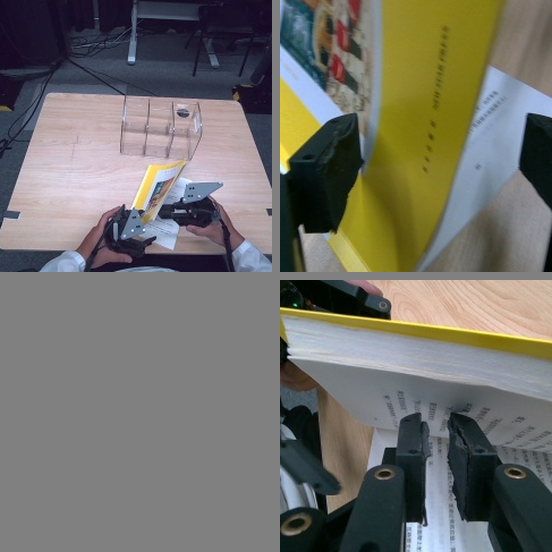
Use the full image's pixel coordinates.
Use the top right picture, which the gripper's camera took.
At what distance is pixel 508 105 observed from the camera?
16.1 cm

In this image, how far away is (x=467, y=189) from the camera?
133 mm

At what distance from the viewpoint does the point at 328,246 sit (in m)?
0.127

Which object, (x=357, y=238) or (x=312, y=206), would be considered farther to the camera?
(x=357, y=238)

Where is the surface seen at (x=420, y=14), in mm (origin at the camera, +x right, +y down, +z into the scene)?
(1, -41, 82)

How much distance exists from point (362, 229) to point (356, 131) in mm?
55

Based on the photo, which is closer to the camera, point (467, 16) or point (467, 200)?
point (467, 16)

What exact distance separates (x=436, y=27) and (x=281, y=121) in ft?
0.418

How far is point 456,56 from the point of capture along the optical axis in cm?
7.7

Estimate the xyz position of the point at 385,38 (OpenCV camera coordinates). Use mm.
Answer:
(-12, -38, 96)

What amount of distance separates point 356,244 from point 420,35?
10.1 centimetres

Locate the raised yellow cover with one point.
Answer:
(423, 113)

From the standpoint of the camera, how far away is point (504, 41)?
19.7 centimetres

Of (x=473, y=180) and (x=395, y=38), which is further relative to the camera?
(x=473, y=180)

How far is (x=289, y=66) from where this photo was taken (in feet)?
0.525

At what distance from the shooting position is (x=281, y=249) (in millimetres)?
48

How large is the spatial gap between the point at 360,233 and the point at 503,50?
0.166m

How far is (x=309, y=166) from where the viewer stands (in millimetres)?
68
